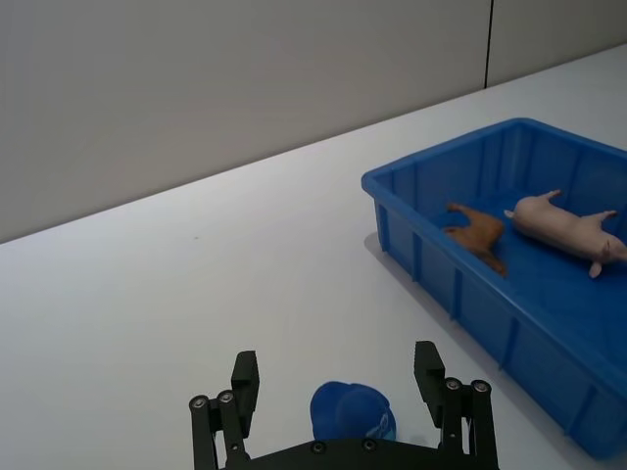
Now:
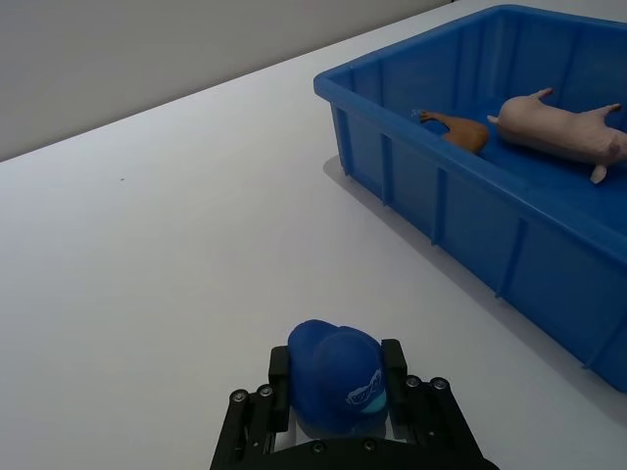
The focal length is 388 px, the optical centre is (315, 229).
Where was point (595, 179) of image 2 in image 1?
[592, 274]
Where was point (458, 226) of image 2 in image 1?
[471, 309]
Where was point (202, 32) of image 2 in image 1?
[266, 113]
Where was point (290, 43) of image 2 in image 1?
[339, 122]
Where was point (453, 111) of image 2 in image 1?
[477, 199]
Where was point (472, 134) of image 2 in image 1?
[488, 229]
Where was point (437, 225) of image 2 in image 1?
[454, 306]
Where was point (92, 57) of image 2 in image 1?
[178, 132]
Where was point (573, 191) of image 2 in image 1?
[573, 283]
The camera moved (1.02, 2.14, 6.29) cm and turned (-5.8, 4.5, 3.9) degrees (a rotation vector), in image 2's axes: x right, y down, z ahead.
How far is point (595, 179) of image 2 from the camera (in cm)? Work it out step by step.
In image 1: (592, 274)
Lens distortion: small
Corrected for the turn = (592, 274) rotated by (5.8, -4.5, -3.9) degrees = (548, 216)
Shift in x = 548 - 595 = -47 px
Pixels from centre = 548 - 315 = 233 px
Depth = (focal length · move right - pixels from centre · move ahead) / shift = (388 · 1.02 - 233 · 6.29) / (-47) = (395.76 - 1465.57) / (-47) = -1069.81 / (-47) = 22.8 cm
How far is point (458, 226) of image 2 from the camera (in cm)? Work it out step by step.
In image 1: (471, 309)
Lens distortion: small
Corrected for the turn = (471, 309) rotated by (5.8, -4.5, -3.9) degrees = (438, 258)
Shift in y = 258 - 226 = 32 px
Pixels from centre = 258 - 229 = 29 px
Depth = (focal length · move down - pixels from centre · move ahead) / shift = (388 · 2.14 - 29 · 6.29) / 32 = (830.32 - 182.41) / 32 = 647.91 / 32 = 20.2 cm
